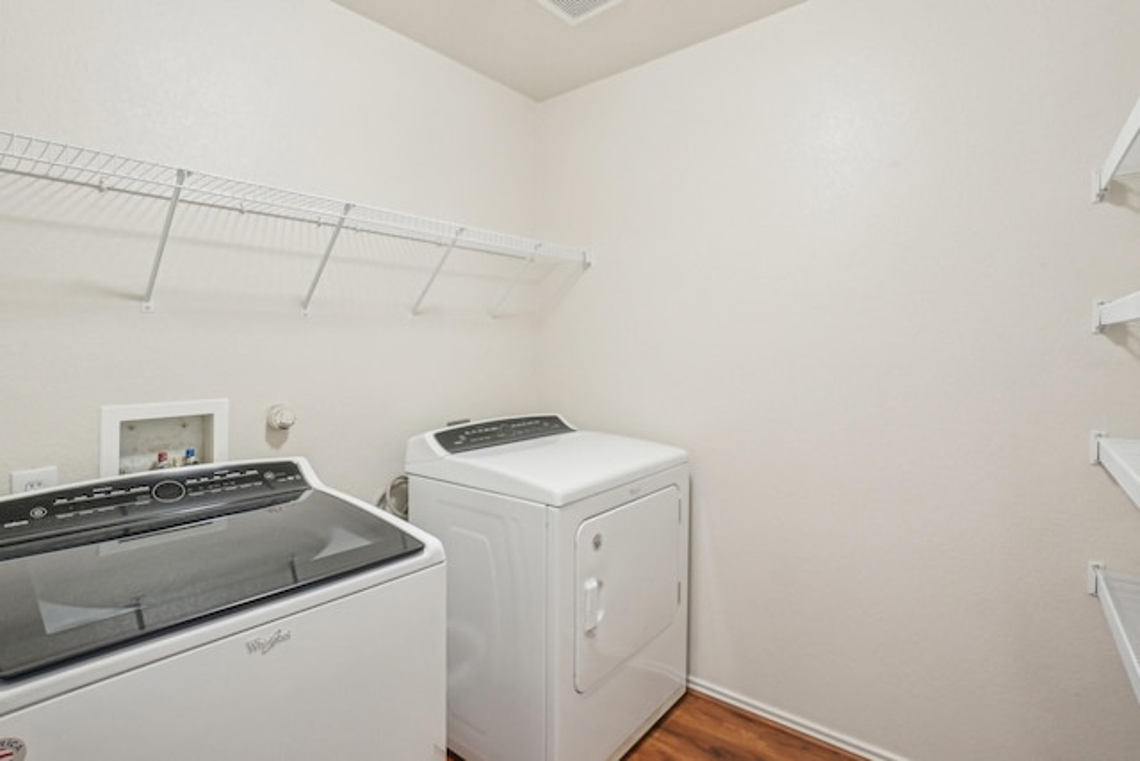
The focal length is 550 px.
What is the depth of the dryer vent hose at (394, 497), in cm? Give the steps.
Edges: (402, 474), (402, 519)
True span ≈ 17.6 cm
Span in the image = 519 − 474 = 45 px
Depth = focal length × true span ÷ span in the image = 550 × 17.6 ÷ 45 = 215.1 cm
